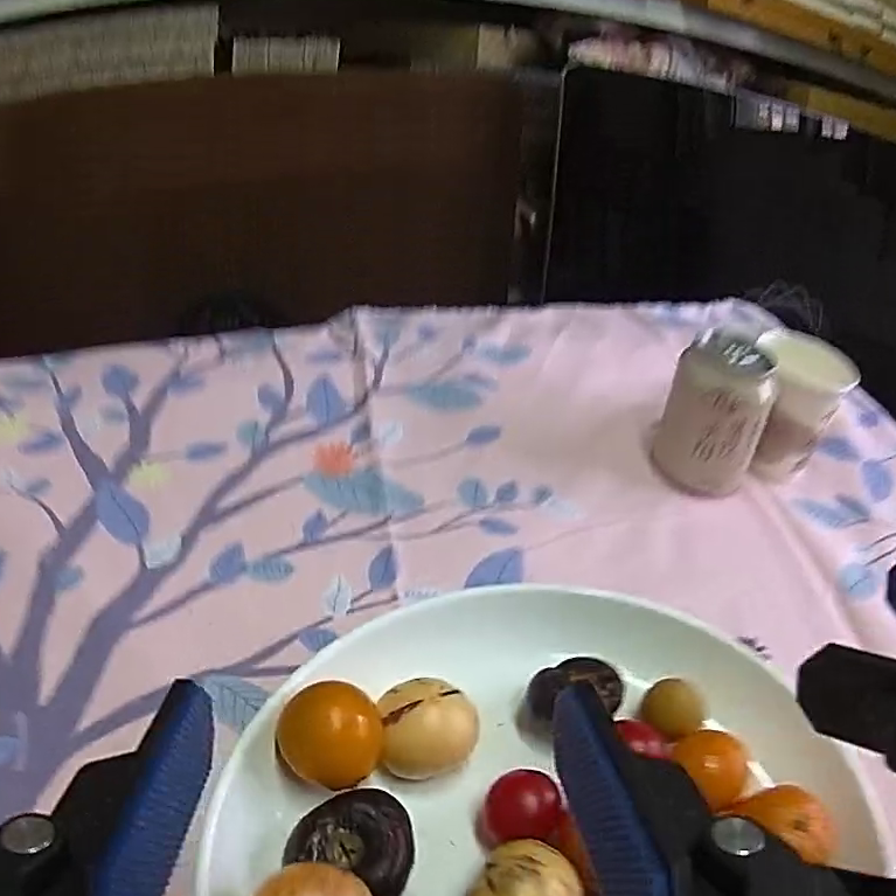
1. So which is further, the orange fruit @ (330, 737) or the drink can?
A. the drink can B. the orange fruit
A.
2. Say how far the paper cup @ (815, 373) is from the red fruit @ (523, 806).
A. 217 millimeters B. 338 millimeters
B.
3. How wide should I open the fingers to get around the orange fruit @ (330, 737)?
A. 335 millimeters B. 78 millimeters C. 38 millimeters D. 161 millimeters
C.
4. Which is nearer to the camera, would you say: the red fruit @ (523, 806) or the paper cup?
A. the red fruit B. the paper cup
A.
